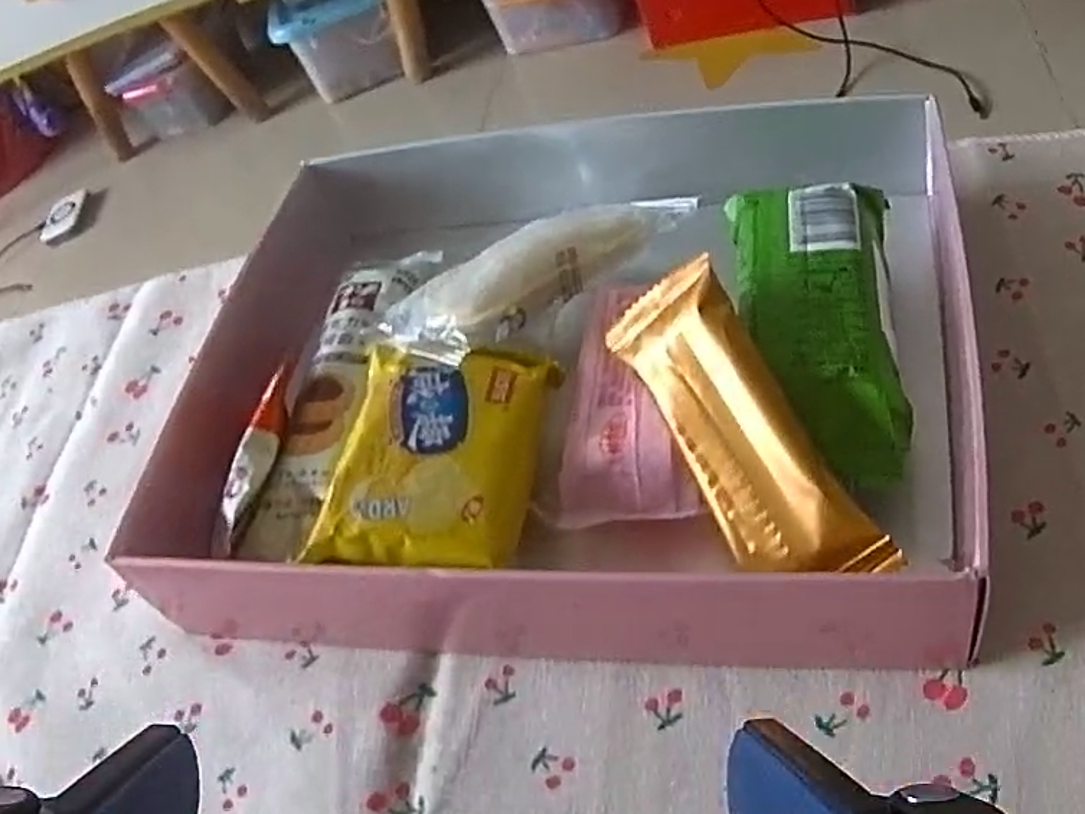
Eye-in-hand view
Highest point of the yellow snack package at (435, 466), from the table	1.8 inches
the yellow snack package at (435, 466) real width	2.2 inches
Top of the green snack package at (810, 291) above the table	1.7 inches
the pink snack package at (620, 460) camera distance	11.7 inches
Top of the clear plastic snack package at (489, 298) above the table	1.8 inches
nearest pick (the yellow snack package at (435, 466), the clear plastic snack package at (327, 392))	the yellow snack package
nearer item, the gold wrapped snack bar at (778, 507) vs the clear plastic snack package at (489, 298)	the gold wrapped snack bar
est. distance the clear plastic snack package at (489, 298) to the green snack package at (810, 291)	3.9 inches
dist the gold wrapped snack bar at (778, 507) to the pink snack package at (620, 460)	2.0 inches
